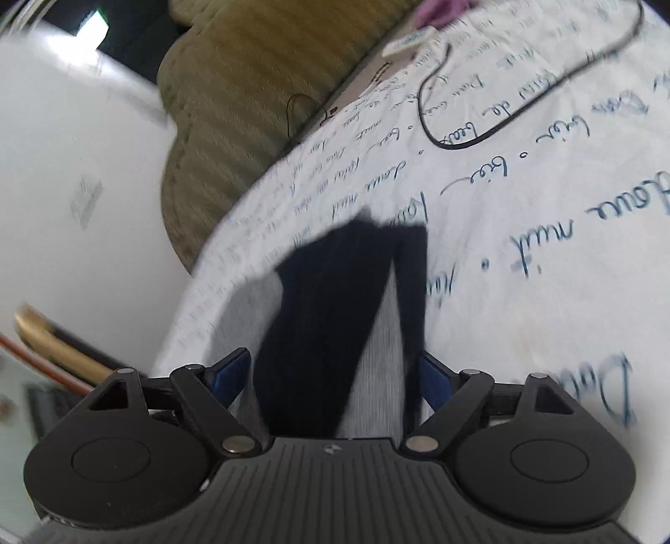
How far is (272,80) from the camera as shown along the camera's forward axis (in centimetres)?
87.5

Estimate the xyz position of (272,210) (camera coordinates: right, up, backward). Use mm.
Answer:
(-96, 114, -496)

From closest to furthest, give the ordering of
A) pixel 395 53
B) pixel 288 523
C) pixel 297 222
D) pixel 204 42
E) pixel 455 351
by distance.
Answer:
pixel 288 523 < pixel 455 351 < pixel 297 222 < pixel 395 53 < pixel 204 42

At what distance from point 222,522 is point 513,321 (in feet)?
0.43

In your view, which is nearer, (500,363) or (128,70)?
(500,363)

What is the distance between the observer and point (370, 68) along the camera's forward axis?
0.77 m

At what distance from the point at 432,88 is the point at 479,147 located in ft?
0.49

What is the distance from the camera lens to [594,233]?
0.10 meters

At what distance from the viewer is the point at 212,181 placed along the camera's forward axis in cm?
92.8

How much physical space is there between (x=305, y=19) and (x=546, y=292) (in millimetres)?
1186

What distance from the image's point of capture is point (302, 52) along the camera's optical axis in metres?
0.87

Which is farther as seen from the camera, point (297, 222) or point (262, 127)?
point (262, 127)

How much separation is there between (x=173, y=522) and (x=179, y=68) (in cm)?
112.2

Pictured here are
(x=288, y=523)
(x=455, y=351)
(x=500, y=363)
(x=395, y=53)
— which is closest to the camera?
(x=288, y=523)

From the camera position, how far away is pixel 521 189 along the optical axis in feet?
0.47

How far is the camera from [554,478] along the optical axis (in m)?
0.04

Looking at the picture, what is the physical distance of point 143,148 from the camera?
0.85 meters

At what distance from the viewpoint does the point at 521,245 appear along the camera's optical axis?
0.13 m

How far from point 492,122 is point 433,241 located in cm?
10.8

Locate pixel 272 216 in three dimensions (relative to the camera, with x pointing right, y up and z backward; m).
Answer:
(-0.093, 0.100, -0.479)

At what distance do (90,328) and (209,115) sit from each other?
2.986 feet

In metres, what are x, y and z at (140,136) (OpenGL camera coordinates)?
(-0.649, 0.488, -0.829)

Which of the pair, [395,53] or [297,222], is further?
[395,53]
